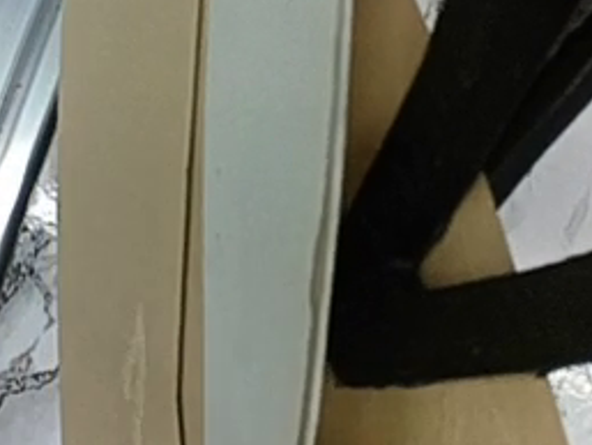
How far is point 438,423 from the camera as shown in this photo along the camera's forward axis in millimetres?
92

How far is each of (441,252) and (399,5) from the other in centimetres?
3.3

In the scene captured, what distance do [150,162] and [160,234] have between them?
0.045 feet

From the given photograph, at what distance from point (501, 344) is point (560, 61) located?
0.110ft

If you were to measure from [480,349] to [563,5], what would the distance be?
3.7cm

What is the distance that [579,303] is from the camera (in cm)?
7.1

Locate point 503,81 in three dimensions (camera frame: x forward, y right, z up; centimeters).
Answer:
(8.3, 2.2, 1.5)

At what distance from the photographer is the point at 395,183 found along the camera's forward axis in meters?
0.09

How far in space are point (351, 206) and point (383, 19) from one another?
2.5 centimetres

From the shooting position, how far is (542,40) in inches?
3.21

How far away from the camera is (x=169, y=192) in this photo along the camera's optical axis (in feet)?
0.46

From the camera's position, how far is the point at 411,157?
0.09m

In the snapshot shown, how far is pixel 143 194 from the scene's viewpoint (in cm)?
14.6

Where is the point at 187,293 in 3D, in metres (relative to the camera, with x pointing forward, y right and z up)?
(0.132, -0.018, -0.012)

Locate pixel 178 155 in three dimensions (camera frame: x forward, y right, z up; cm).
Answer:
(13.6, -2.0, 1.1)

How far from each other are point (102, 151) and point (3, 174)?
120 mm

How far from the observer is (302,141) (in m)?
0.10

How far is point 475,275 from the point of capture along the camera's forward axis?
0.09 metres
